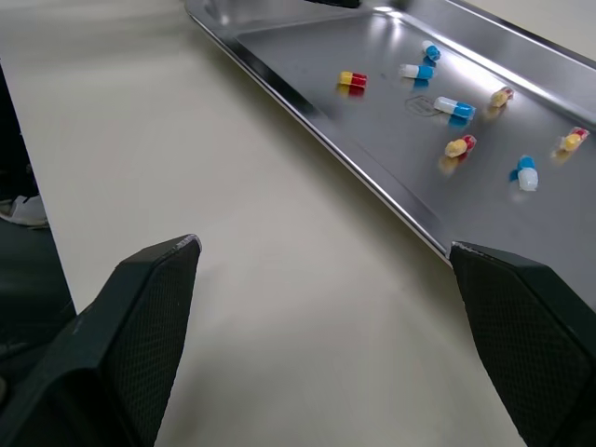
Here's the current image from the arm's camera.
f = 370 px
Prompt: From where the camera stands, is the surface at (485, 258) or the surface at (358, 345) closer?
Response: the surface at (485, 258)

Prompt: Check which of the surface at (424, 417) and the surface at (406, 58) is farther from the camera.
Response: the surface at (406, 58)

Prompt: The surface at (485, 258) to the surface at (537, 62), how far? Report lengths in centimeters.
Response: approx. 24.2 centimeters

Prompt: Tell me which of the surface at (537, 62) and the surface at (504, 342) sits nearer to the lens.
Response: the surface at (504, 342)

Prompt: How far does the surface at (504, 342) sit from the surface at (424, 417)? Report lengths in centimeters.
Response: approx. 3.6 centimeters

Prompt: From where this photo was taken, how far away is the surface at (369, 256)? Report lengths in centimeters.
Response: approx. 13.5 centimeters

